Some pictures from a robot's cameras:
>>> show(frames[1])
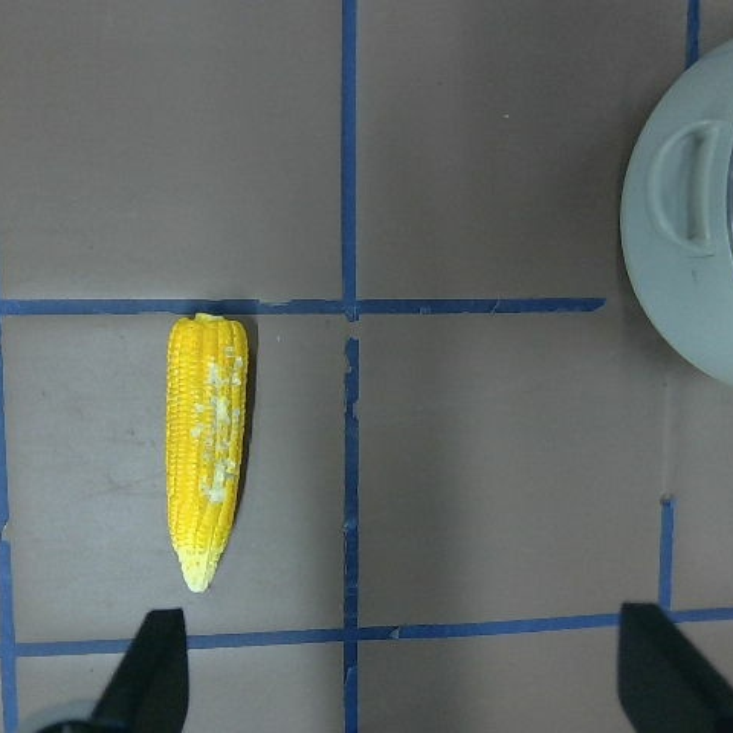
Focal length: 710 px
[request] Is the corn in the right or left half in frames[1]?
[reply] Left
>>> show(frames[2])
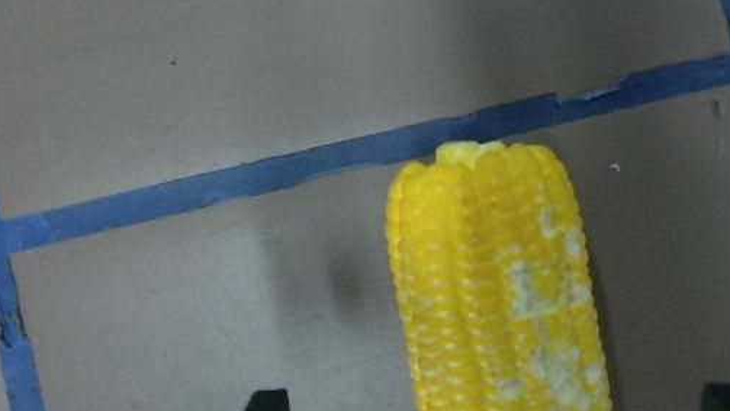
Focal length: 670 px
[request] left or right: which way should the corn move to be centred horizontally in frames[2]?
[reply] Left
